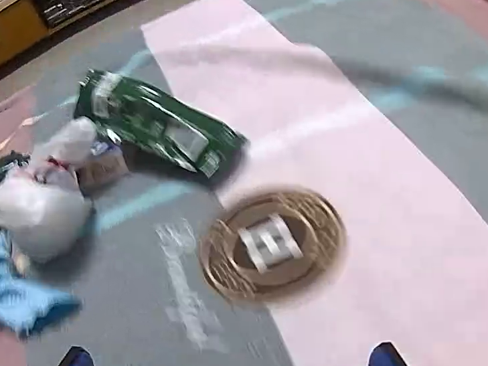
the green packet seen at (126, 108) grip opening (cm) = 4
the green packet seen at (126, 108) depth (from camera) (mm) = 285
